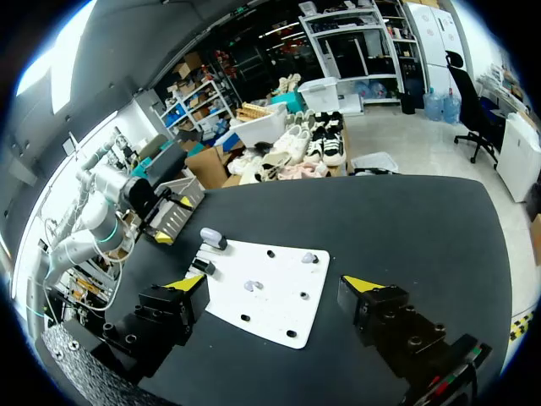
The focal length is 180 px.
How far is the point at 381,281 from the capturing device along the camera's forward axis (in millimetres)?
210

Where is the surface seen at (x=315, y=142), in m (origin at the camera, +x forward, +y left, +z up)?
(0.862, -0.216, 0.364)

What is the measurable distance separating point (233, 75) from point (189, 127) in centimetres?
172.6

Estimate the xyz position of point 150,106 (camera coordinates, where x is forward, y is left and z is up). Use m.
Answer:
(3.411, 3.450, 2.930)

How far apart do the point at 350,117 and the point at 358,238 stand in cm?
270.0

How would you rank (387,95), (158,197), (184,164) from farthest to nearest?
(387,95)
(184,164)
(158,197)

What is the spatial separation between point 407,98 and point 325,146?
2328mm

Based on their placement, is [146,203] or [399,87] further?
[399,87]

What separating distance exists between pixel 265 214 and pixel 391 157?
161.1cm

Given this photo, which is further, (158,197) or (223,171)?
(223,171)

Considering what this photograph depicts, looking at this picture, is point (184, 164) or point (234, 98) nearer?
point (184, 164)

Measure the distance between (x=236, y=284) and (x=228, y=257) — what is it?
68mm

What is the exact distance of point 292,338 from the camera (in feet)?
0.66

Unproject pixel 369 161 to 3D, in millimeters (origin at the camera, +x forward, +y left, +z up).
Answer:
(1421, -875, 470)

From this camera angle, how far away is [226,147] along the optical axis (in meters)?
2.07

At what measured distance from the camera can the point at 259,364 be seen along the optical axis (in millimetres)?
193

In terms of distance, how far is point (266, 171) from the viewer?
0.85m

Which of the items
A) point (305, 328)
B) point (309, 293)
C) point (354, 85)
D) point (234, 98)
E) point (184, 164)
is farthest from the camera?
point (234, 98)

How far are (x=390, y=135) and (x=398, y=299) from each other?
2.23 m

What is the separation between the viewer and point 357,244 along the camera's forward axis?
266 mm

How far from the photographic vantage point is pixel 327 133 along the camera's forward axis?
85.8cm

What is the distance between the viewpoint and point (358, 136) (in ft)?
6.04

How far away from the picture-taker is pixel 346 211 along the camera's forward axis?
0.32 metres
